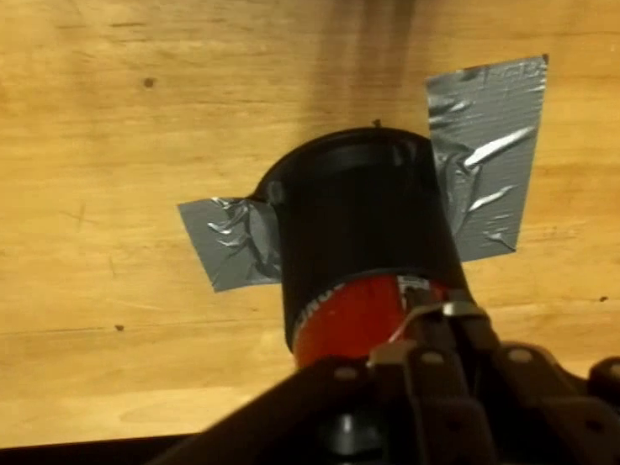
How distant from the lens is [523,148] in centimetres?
27.9

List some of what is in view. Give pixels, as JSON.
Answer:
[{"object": "band", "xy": [362, 201]}]

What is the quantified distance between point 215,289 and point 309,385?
0.232m

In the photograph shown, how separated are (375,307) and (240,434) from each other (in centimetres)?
12.7

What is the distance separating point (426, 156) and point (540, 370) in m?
0.160

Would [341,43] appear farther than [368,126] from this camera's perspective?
No

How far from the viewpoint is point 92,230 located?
29.7 centimetres

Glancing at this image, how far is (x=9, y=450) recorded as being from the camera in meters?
0.479

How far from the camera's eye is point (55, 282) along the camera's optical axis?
0.326m

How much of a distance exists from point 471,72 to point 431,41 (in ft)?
0.078

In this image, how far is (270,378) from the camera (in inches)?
16.66

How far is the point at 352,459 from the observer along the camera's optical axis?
0.396ft

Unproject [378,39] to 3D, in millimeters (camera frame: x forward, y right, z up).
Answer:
(233, 26, 73)

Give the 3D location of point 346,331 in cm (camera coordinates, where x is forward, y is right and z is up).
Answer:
(22.0, 1.3, -3.6)

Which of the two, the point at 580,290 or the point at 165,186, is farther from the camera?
the point at 580,290

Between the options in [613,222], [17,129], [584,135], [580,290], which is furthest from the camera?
[580,290]

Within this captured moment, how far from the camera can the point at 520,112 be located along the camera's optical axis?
26.3 cm

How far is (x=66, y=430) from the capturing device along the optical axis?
455 millimetres
